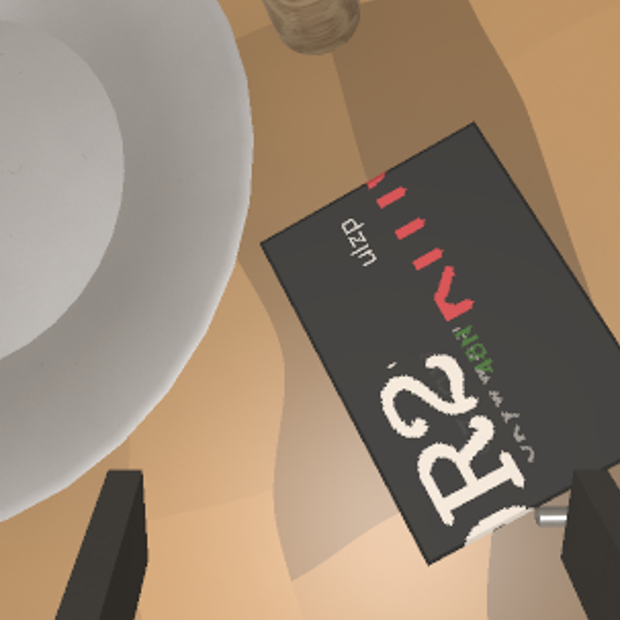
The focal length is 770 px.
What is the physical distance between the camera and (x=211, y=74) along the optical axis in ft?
0.581

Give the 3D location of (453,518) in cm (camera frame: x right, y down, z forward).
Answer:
(2.5, 3.6, 13.9)

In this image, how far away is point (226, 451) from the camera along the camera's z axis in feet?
0.602

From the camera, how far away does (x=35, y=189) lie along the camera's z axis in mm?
195

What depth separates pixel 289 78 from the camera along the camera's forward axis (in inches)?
7.52

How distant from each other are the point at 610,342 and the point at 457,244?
0.032m

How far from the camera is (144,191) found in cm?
18.6

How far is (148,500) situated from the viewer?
0.186m

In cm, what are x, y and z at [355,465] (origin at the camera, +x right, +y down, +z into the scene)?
(1.0, 3.5, 17.8)

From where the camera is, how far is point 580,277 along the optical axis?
0.174 metres

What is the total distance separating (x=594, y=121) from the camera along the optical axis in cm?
17.7
